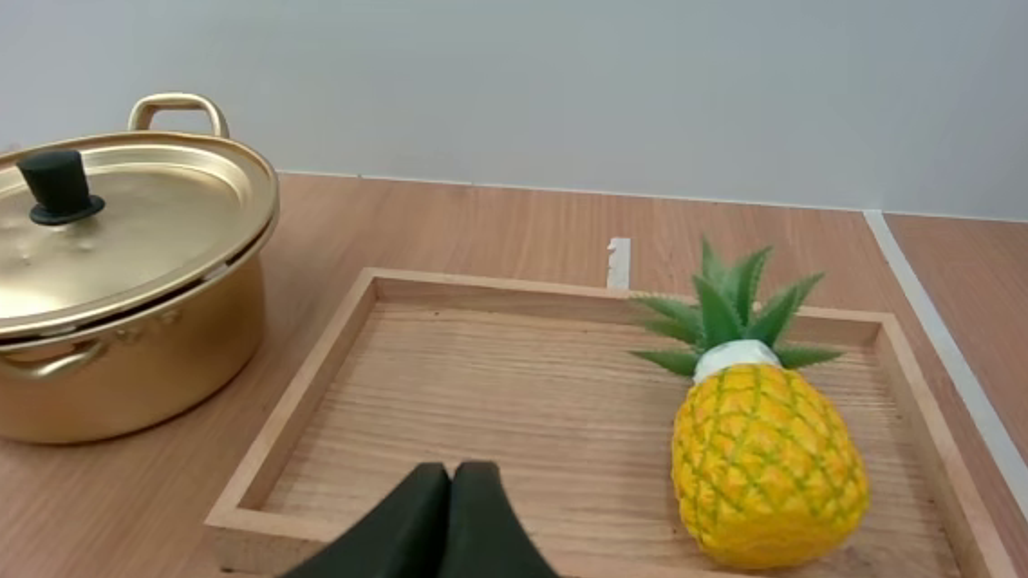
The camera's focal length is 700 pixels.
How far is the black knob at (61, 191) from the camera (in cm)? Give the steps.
Real size: about 2.9 cm
Opposite edges: (52, 151), (69, 221)
Size in the image = sqrt((69 - 52)^2 + (221 - 151)^2) = 72 px
Depth = focal length * real size / size in the image = 700 * 2.9 / 72 = 28.2 cm
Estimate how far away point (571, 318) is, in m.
0.347
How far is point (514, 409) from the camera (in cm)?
29.8
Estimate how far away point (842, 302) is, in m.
0.378
